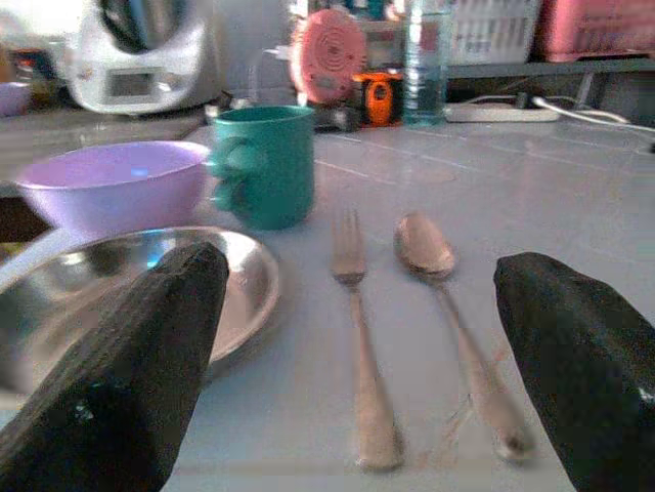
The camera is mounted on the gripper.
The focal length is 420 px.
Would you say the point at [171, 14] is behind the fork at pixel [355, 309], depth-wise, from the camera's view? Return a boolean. True
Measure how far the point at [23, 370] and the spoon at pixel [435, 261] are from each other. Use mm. About 236 millimeters apart.
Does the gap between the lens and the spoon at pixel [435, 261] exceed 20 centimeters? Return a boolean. True
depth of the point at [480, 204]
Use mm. Its depth is about 382 millimeters.
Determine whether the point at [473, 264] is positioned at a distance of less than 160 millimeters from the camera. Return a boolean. False
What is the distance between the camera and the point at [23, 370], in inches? 7.8 inches from the camera.
